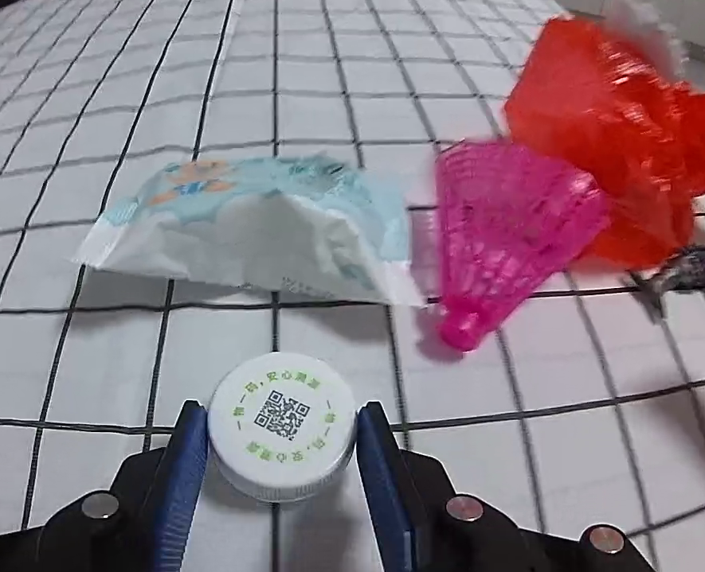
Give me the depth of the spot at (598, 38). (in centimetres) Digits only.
14.8
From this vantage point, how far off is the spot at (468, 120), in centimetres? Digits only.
24.9
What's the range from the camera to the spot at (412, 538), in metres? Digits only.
0.074
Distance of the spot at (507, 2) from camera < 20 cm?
no
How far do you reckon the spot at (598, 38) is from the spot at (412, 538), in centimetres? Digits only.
17.3
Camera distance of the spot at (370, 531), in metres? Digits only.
0.123
